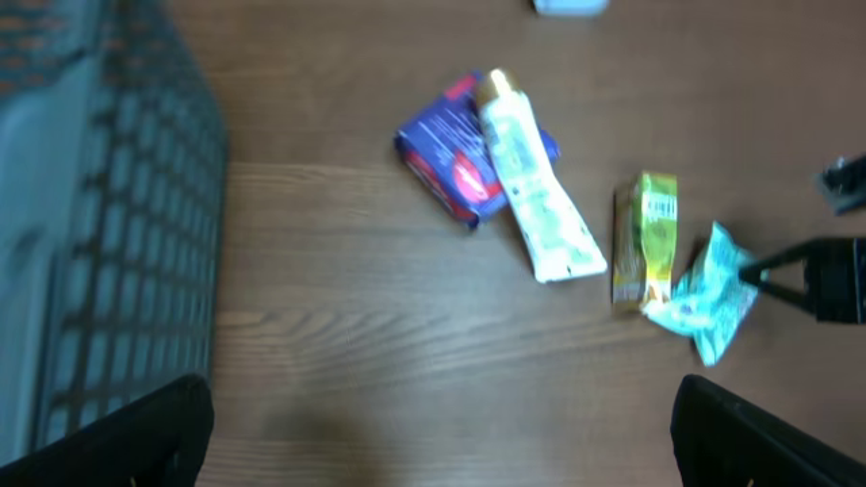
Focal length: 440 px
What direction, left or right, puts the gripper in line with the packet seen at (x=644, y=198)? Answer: right
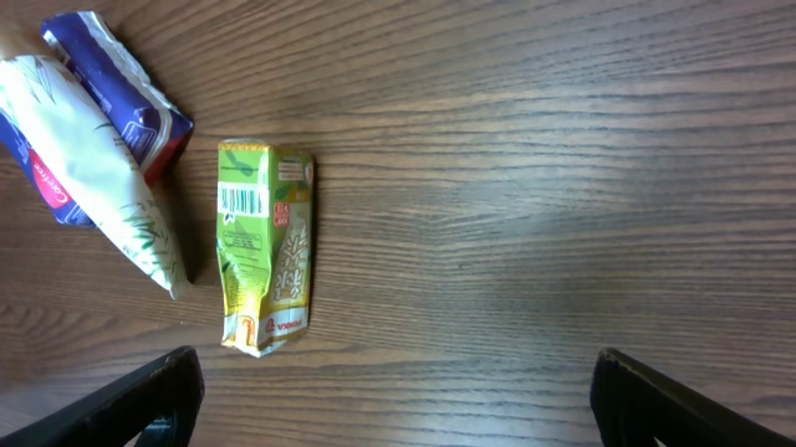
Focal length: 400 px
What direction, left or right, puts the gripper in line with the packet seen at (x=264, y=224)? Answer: left
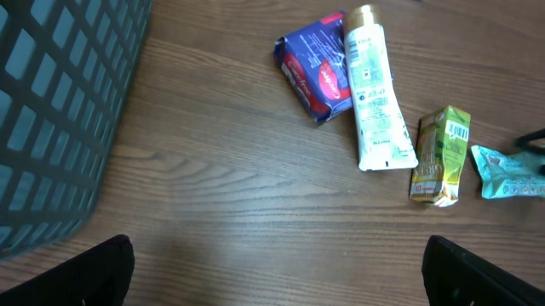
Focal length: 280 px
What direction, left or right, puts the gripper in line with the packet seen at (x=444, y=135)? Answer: right
